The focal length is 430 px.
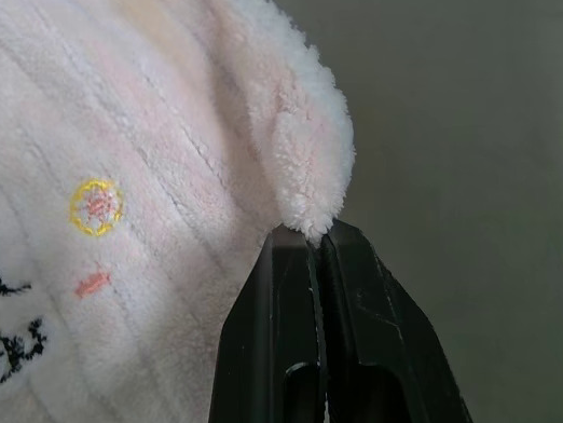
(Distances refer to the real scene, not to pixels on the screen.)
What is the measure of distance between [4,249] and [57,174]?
0.88 inches

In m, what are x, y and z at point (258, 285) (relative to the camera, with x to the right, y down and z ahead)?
(-0.004, 0.013, 0.073)

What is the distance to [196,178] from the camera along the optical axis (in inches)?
4.18

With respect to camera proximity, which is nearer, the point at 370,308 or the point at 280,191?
the point at 370,308

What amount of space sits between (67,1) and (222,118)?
57 mm

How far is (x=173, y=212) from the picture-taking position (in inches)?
4.12

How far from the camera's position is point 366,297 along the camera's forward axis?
0.231 ft

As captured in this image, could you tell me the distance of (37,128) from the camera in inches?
4.24

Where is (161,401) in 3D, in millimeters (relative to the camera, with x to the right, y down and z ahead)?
(-26, 41, 92)

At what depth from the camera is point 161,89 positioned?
4.33 inches

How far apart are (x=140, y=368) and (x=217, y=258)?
0.029 meters

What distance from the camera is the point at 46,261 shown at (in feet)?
0.334

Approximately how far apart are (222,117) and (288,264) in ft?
0.162

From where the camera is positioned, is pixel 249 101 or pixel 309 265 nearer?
pixel 309 265

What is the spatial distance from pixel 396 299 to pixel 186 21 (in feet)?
0.300

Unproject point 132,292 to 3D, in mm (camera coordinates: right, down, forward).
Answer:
(-35, 19, 99)

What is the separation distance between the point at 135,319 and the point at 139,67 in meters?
0.065

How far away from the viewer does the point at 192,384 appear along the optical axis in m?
0.092

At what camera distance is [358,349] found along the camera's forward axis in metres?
0.063

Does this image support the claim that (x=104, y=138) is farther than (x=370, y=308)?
Yes

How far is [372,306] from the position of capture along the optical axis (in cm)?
6.9
